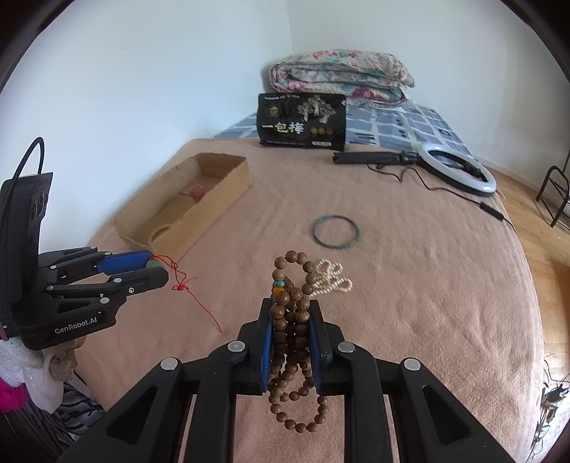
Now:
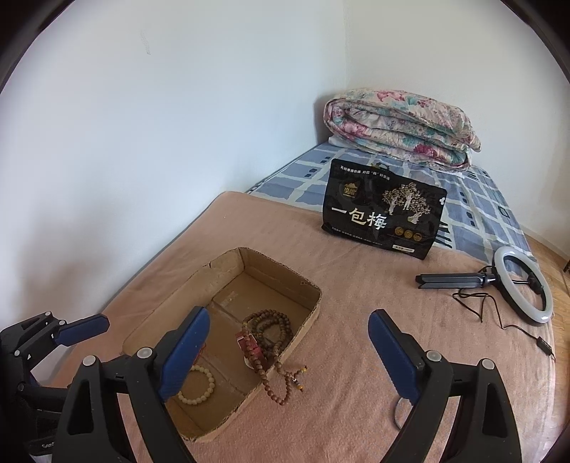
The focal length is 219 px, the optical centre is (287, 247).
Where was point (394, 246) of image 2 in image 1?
[313, 142]
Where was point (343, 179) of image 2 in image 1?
[268, 105]
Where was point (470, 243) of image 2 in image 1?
[396, 144]
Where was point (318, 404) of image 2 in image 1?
[248, 229]
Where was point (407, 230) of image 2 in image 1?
[320, 128]
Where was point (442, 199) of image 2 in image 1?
[343, 102]
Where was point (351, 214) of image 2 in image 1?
[276, 126]
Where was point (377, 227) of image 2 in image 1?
[297, 132]
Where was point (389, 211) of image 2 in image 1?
[304, 119]
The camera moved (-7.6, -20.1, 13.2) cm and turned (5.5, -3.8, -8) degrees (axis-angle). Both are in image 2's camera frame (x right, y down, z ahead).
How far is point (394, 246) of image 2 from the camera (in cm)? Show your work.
In image 1: (313, 142)
Lens distortion: too large to triangulate
Depth by eye ≈ 39.7 cm
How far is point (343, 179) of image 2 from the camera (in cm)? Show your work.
In image 1: (268, 105)
Lens distortion: too large to triangulate
Depth by eye ≈ 39.7 cm
